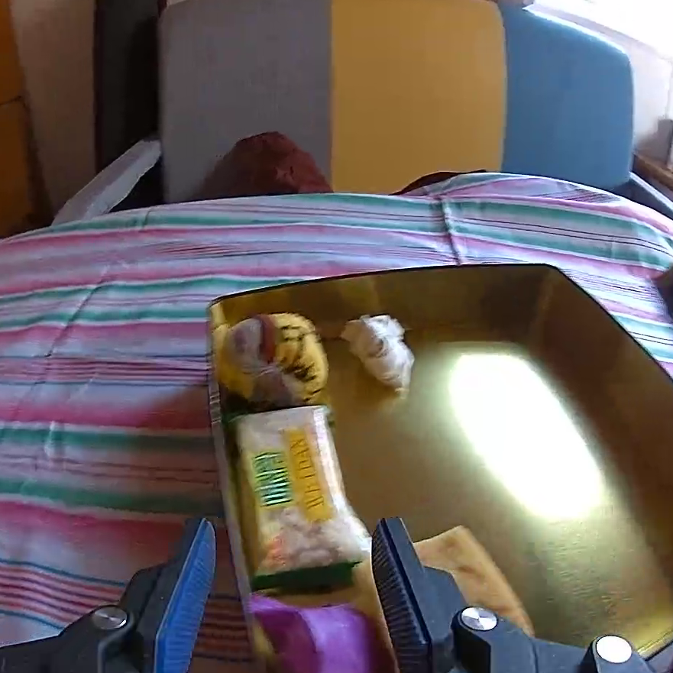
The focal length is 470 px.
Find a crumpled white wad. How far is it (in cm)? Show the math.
Position in the image: (380, 348)
Opposite edges: (359, 318), (410, 380)
Size in the image = √((410 - 359)² + (380 - 318)²) = 80 px
Physical size ≈ 5.1 cm
Depth = focal length · physical size / size in the image = 470 · 5.1 / 80 = 30.0 cm
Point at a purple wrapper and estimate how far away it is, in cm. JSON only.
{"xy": [330, 658], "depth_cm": 14.9}
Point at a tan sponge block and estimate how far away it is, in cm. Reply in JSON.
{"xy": [471, 574], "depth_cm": 18.1}
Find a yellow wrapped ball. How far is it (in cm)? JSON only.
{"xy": [276, 360], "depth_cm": 26.4}
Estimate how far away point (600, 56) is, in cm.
69.2
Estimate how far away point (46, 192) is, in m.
1.22
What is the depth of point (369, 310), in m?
0.34
